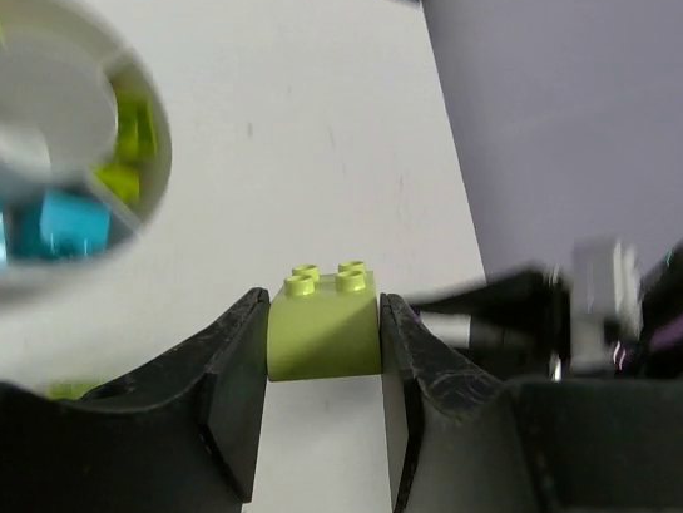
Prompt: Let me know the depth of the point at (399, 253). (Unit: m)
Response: 0.601 metres

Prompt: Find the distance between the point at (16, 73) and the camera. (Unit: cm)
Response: 22.4 centimetres

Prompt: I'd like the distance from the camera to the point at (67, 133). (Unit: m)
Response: 0.256 metres

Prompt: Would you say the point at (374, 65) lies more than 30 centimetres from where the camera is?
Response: yes

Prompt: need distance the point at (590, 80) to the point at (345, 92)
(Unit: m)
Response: 0.353 metres

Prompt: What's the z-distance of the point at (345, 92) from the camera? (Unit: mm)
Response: 562 millimetres

